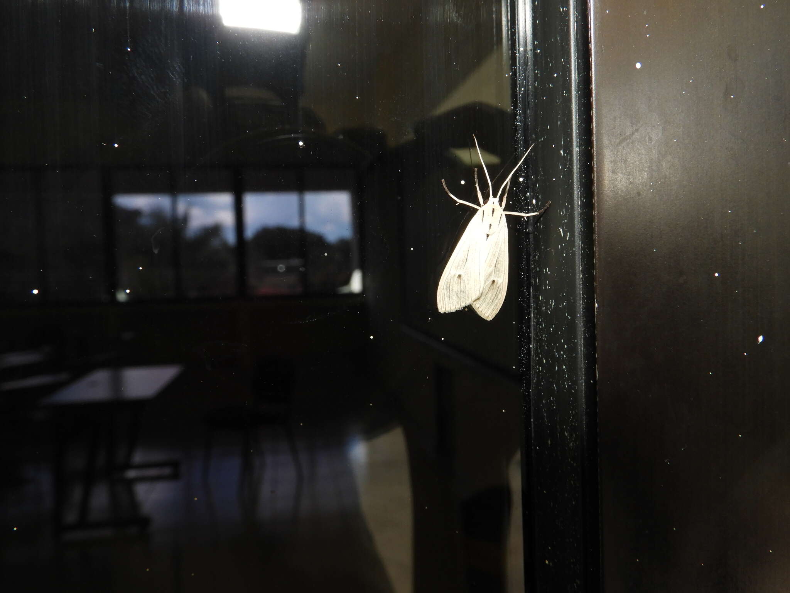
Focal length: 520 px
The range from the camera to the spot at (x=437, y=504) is eleven centimetres.
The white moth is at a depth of ten centimetres.
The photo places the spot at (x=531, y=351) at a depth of eleven centimetres.
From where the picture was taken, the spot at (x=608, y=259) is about ten centimetres away.
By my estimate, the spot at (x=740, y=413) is eleven centimetres from the camera.
